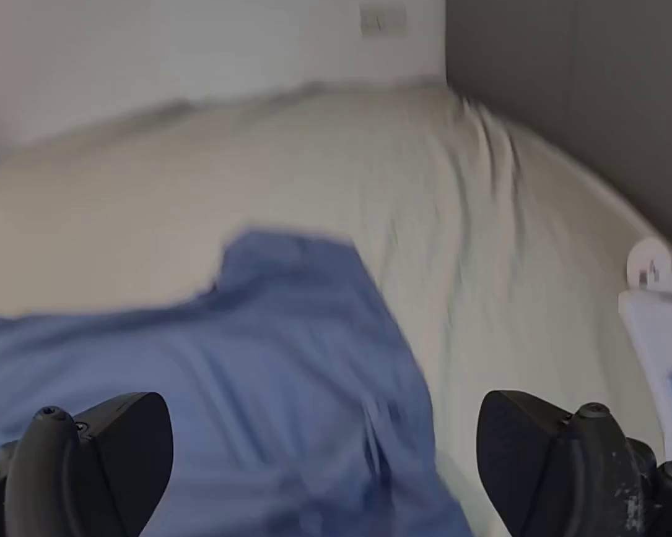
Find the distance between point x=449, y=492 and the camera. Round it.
0.24 meters
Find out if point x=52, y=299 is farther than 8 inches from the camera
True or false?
true
